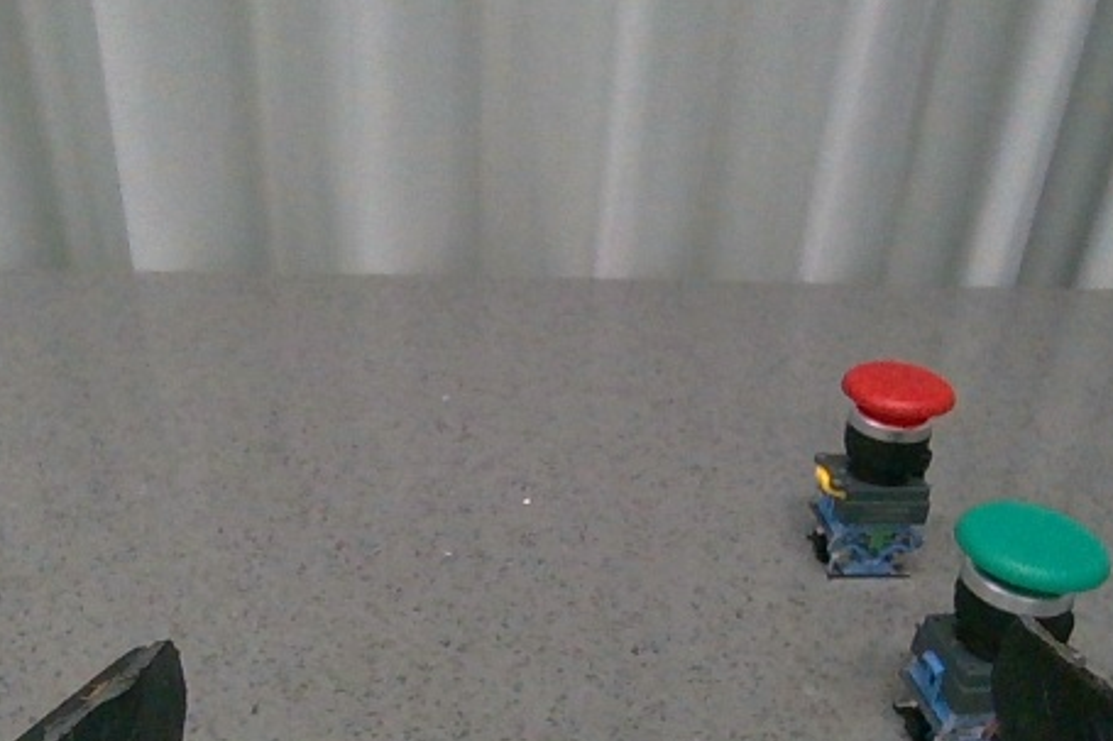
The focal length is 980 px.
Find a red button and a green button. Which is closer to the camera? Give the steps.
Red button: pixel (898, 394), depth ≈ 33.8 cm
Green button: pixel (1033, 549), depth ≈ 26.1 cm
Compare the depths: 26.1 < 33.8
Closer to the camera: green button
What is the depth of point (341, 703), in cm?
31.2
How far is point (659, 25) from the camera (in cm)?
59.5
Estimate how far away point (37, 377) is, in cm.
52.6
